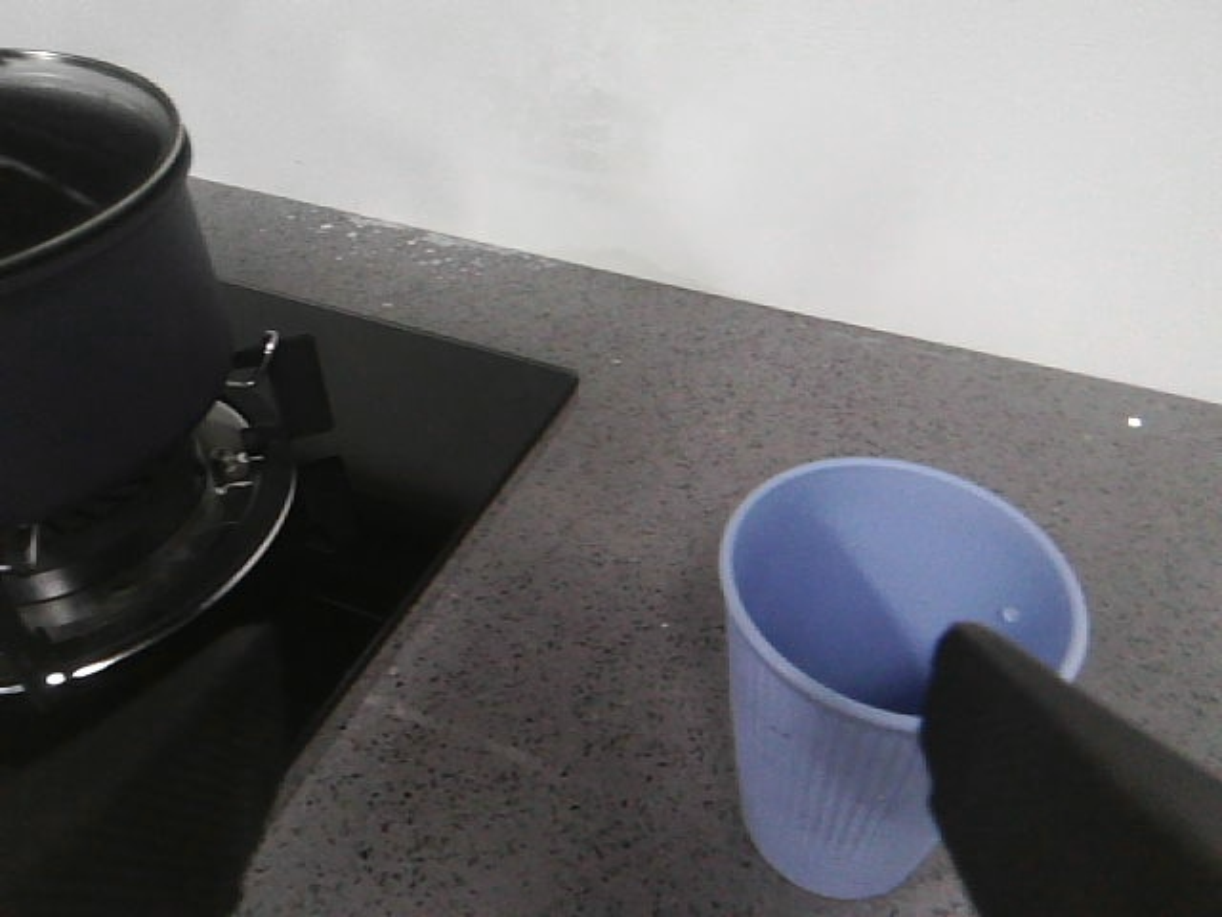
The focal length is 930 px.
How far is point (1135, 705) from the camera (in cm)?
31.4
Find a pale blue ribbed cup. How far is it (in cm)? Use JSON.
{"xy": [869, 669], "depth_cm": 27.6}
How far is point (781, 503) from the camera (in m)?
0.244
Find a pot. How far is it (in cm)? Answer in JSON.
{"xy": [86, 287], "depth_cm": 25.8}
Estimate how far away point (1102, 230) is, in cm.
40.6
